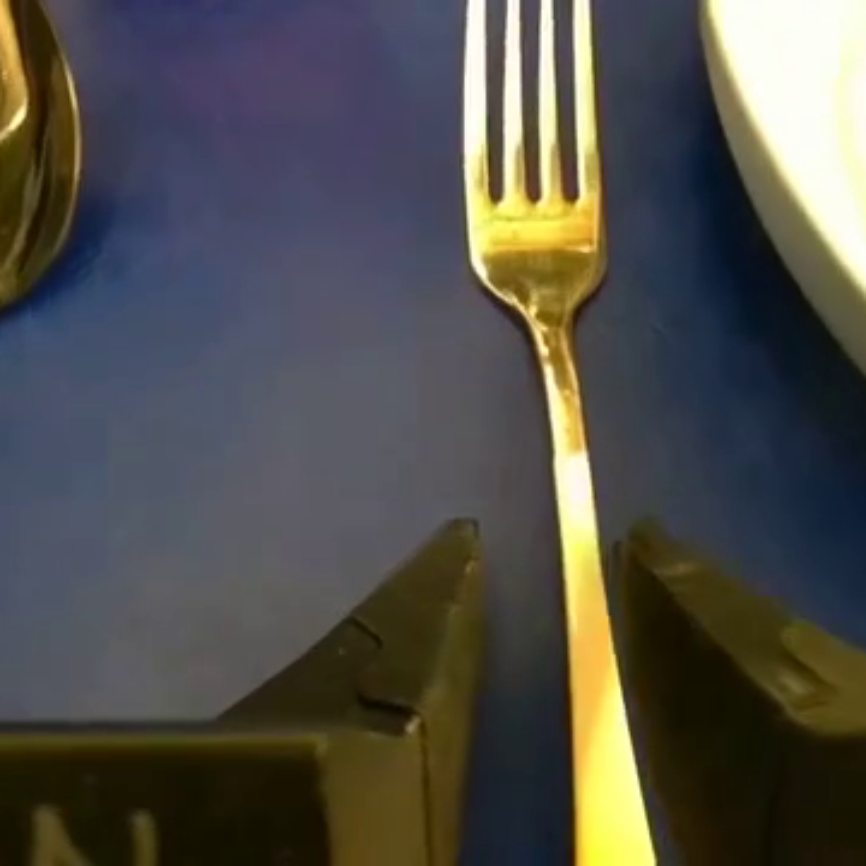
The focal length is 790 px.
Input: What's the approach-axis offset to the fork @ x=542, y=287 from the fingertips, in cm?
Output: Looks like 3.8 centimetres.
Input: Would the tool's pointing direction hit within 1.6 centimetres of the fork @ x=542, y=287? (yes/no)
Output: no
